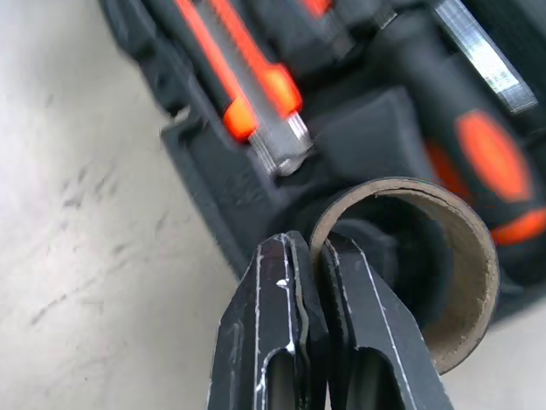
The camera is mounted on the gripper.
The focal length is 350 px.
The distance between the lens and the point at <24, 183> is 151 mm.
The distance between the lens and the point at <302, 266> is 75 mm.
The distance between the lens and the brown tape roll at <428, 260> is 102 mm.
The distance between the lens and the point at <452, 238> is 94 mm.
The distance between the lens and the point at <100, 152> is 151 mm.
The distance between the lens and the point at <445, 177> is 123 mm.
